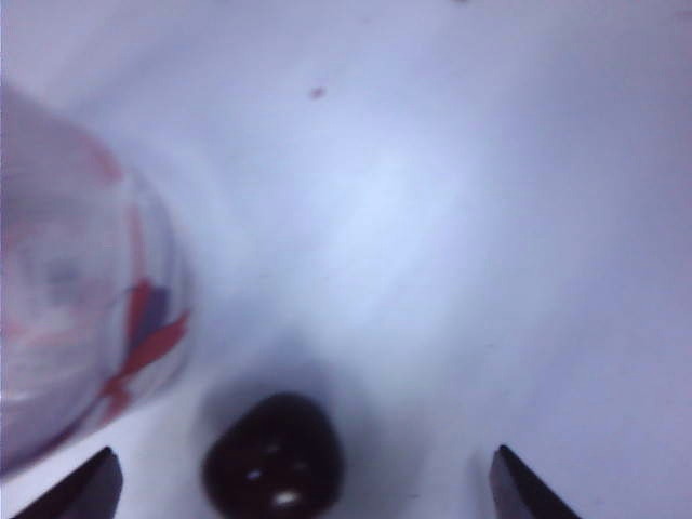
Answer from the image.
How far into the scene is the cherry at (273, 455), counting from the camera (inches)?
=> ~4.0 inches
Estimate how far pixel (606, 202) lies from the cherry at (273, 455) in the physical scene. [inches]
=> ~3.9 inches
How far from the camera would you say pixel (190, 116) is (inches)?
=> ~5.1 inches
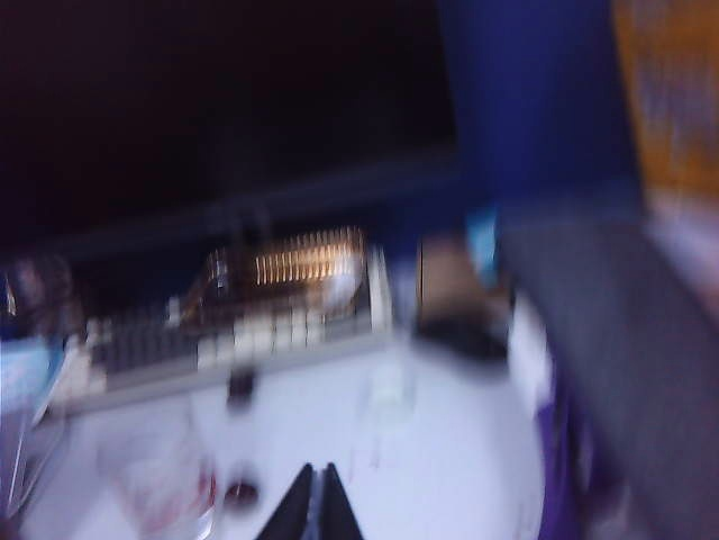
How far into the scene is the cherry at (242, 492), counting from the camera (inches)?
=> ~17.8 inches
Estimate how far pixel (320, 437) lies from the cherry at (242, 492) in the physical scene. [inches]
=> ~3.4 inches
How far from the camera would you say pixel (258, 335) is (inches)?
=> ~24.9 inches
